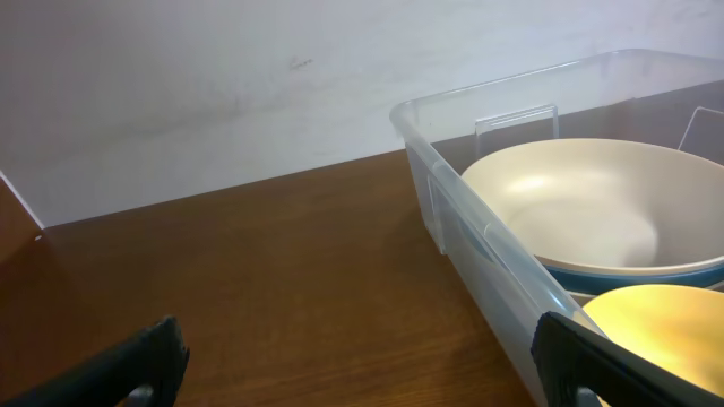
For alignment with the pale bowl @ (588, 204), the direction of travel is right.
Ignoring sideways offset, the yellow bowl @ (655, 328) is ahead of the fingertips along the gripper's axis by 0.088m.
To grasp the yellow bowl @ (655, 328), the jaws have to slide right.
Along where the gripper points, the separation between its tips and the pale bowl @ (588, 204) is 0.248m.
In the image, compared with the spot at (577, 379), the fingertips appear higher.
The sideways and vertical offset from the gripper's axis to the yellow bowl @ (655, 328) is 0.170m right and 0.085m down.
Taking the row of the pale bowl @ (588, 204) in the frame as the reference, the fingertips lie below it.
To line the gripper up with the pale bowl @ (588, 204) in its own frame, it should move 0.219m right and 0.083m down.
